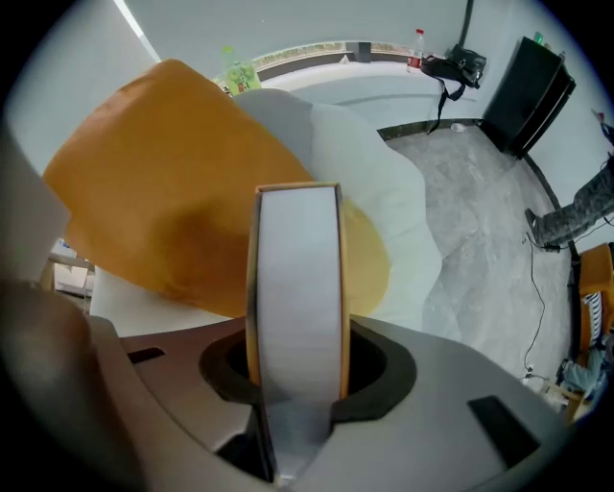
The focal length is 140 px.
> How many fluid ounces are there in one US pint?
16 fluid ounces
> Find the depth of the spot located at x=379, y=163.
Somewhere near 329 millimetres.
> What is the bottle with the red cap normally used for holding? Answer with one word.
Drinks
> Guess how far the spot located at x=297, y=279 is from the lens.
I'd estimate 68 millimetres.
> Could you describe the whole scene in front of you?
Your gripper is holding an upright object with a white face and orange-brown edges, in front of a large orange cushion-like item on a pale surface. Behind it are a curved ledge with bottles and a black bag, and a grey floor with a dark cabinet-like object in the corner. Part of a person's leg and some clutter are visible at the right.
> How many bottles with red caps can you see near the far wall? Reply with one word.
One
